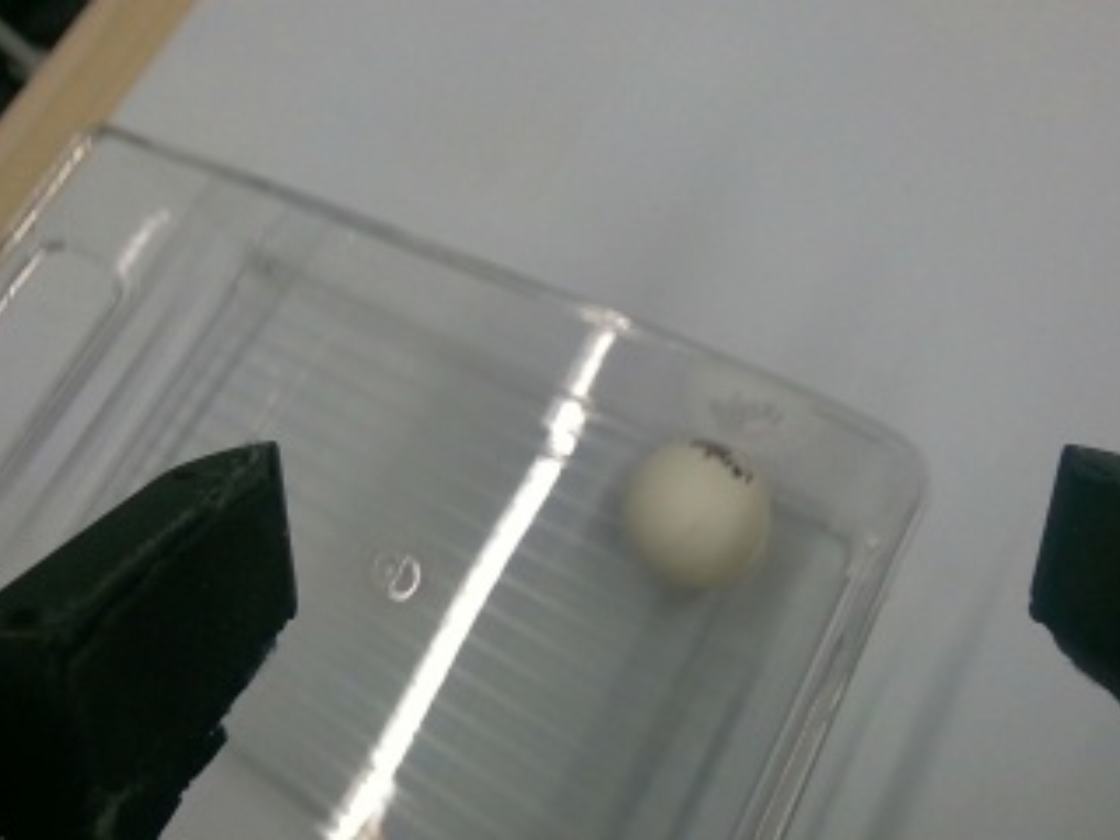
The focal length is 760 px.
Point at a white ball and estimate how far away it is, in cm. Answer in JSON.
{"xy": [694, 512], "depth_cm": 19.3}
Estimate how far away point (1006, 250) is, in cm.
24.4
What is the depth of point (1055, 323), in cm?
23.4
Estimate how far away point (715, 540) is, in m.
0.193
